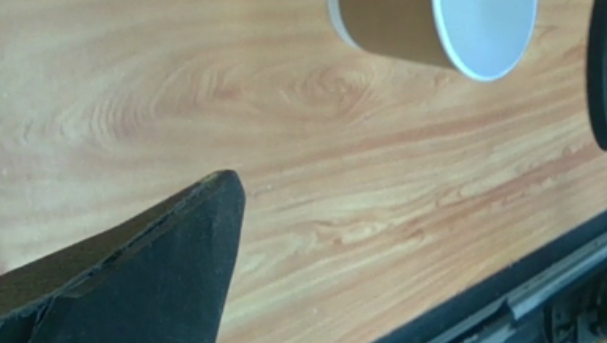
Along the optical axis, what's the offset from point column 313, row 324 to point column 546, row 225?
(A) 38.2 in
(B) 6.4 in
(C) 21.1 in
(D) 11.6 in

B

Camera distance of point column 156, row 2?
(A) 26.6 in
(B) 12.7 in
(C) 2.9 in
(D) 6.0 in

B

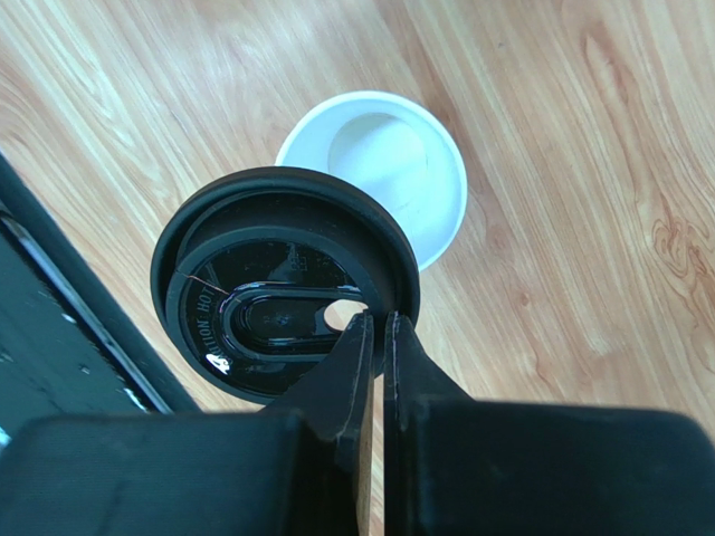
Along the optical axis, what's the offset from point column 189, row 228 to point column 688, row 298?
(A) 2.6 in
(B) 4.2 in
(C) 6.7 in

C

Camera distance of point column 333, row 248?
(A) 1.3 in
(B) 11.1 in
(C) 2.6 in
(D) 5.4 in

D

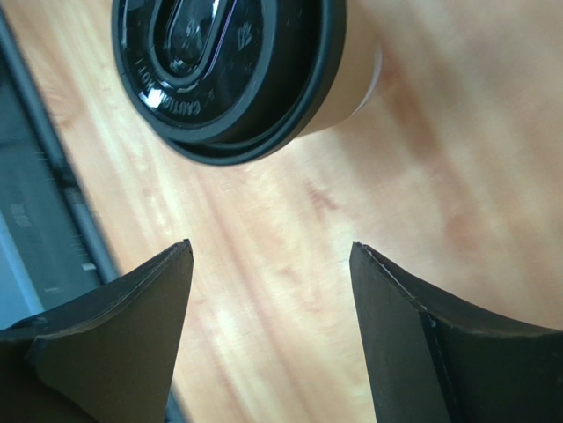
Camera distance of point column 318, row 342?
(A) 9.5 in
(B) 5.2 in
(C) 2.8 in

A

